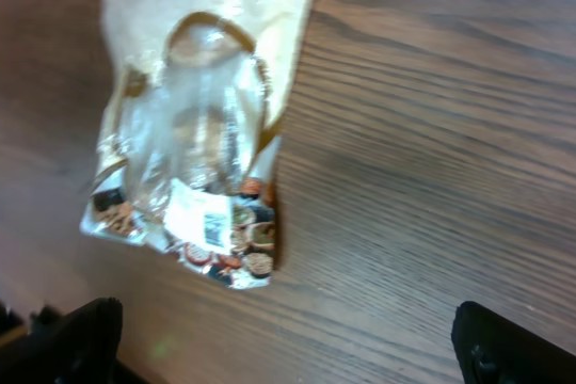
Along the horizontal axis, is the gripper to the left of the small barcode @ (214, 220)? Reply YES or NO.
NO

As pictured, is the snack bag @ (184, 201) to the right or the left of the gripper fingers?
left

